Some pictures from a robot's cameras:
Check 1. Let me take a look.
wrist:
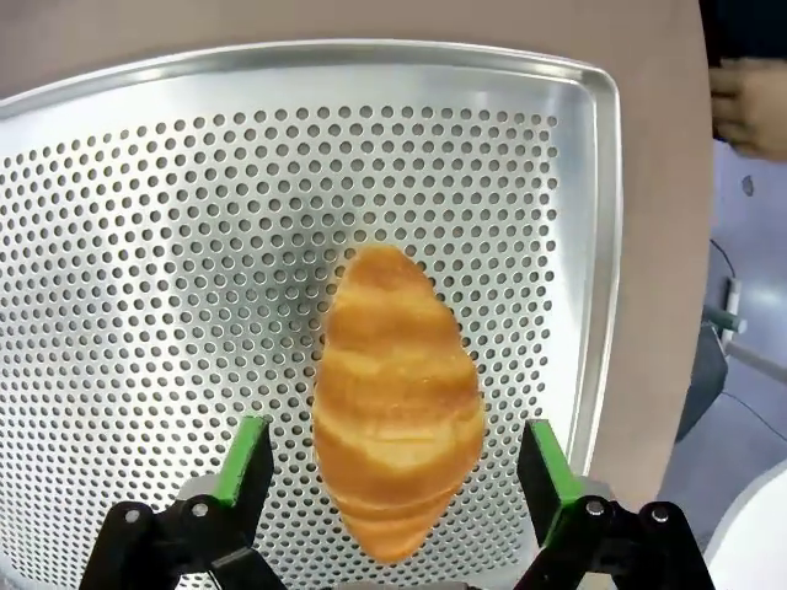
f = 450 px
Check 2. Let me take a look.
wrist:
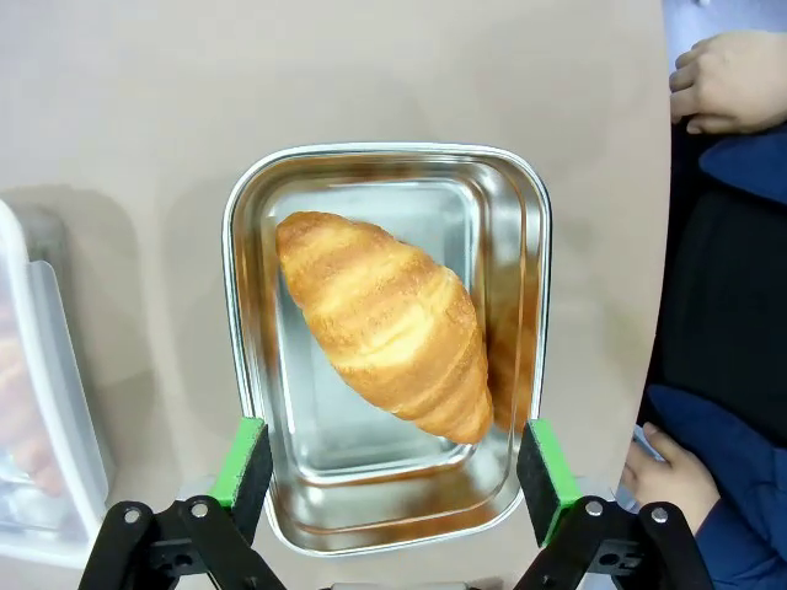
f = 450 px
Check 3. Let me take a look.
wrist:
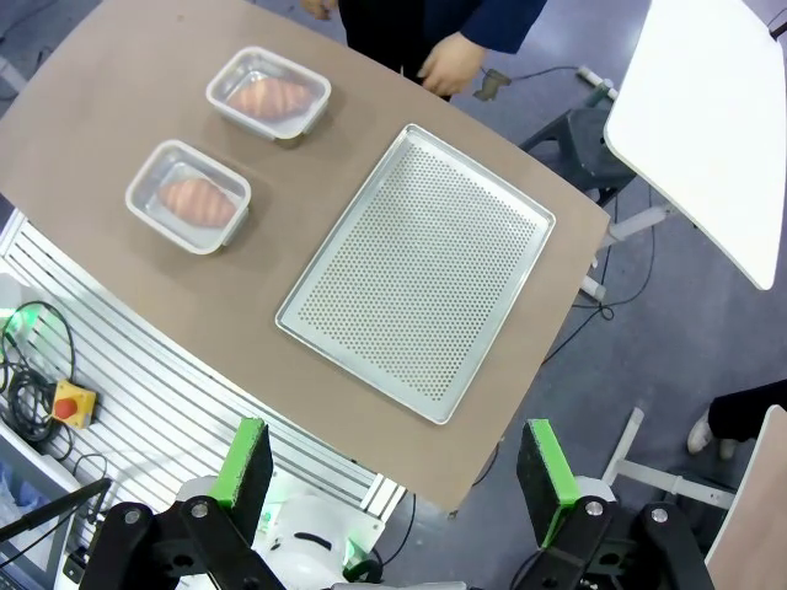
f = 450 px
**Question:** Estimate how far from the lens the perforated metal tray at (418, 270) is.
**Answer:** About 0.698 m

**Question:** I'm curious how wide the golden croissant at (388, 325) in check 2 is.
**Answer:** About 0.065 m

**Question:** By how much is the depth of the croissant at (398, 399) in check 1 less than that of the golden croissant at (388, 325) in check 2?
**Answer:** 0.031 m

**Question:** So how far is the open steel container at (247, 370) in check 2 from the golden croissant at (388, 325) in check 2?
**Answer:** About 0.058 m

